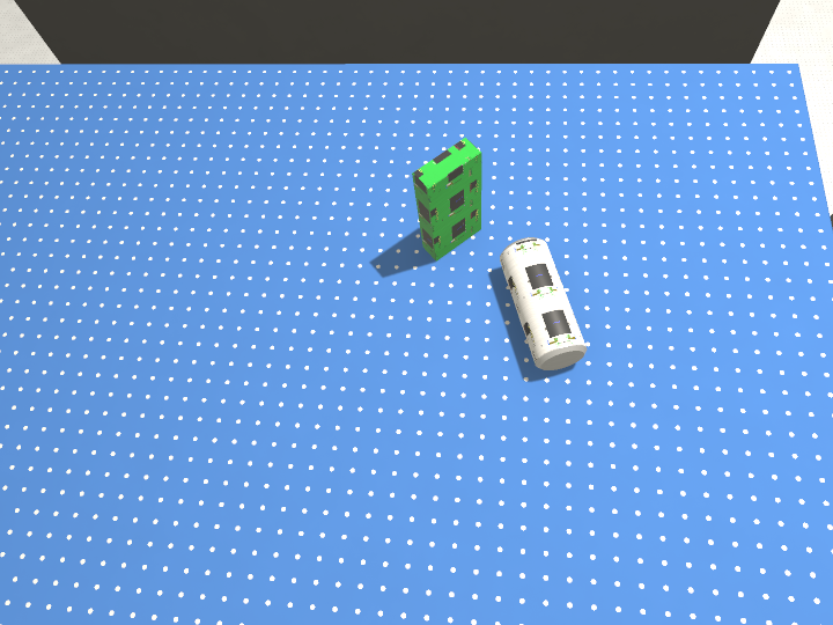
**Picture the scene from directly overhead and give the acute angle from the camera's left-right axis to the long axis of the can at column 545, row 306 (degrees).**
77°

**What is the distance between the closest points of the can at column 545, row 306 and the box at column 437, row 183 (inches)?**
2.0 in

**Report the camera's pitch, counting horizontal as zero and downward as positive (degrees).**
64°

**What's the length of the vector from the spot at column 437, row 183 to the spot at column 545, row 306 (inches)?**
6.3 in

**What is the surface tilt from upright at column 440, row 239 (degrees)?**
0°

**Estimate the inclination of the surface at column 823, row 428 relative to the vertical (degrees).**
90°

